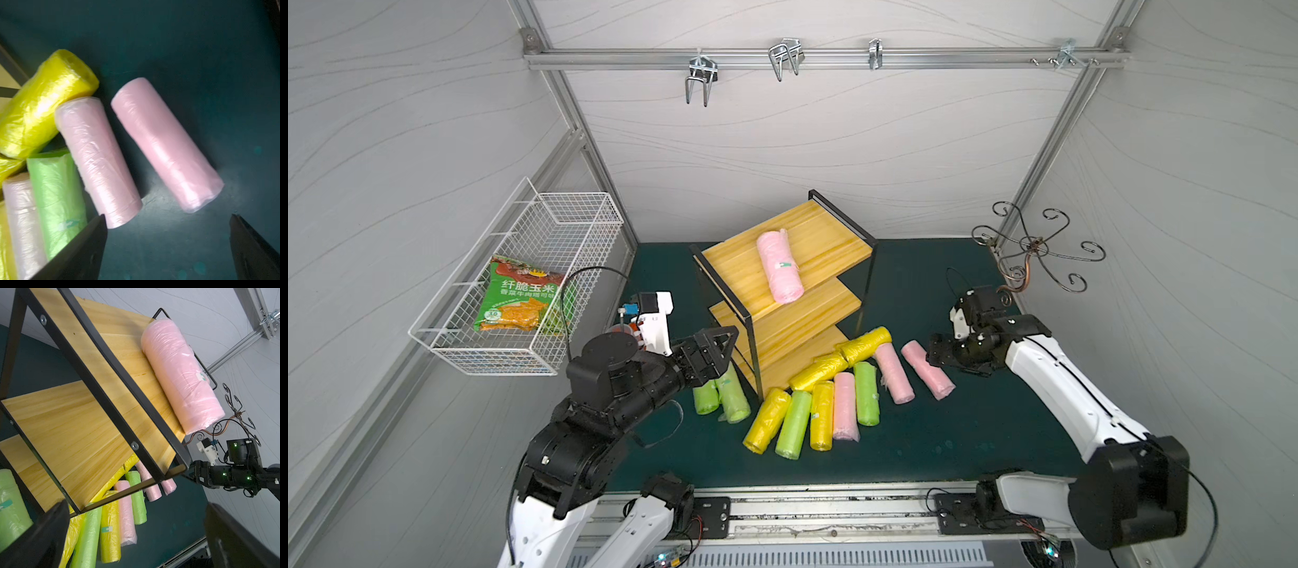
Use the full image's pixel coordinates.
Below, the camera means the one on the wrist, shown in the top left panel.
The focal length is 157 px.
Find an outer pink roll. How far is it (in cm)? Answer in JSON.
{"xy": [166, 143], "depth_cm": 15.4}
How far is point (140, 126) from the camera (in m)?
0.158
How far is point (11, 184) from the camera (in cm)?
20.2
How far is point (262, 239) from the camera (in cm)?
6.8
